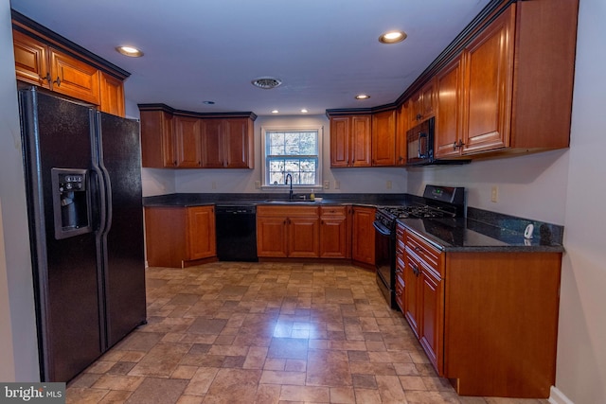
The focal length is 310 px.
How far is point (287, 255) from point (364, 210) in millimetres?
1247

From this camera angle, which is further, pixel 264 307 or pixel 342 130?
pixel 342 130

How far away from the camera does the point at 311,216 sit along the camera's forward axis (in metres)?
4.20

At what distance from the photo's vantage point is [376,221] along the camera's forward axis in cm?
334

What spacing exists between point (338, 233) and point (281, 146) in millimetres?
1673

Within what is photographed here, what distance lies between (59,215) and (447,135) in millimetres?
2613

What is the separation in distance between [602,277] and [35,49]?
3.39 m

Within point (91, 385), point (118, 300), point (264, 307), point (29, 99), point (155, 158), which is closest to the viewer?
point (29, 99)

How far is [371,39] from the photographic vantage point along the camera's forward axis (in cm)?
212

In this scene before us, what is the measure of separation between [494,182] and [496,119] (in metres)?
0.76

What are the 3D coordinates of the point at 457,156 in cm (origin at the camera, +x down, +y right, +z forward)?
(-33, 113, 223)

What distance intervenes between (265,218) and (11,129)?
312 cm

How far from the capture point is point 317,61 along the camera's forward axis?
2537 millimetres

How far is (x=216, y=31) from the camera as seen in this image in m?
2.01

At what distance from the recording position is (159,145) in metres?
4.05

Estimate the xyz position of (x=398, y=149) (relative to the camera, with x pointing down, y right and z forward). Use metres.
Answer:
(-0.65, 1.18, 3.79)

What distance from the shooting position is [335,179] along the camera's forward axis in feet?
15.5

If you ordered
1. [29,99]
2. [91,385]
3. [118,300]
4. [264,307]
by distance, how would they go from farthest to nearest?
[264,307]
[118,300]
[91,385]
[29,99]

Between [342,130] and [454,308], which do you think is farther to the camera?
[342,130]

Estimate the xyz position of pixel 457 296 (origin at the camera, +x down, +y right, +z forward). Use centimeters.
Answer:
(52, 86, 169)

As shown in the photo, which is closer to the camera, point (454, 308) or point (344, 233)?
point (454, 308)

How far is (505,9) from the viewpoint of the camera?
1601 mm

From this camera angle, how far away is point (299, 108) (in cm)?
422
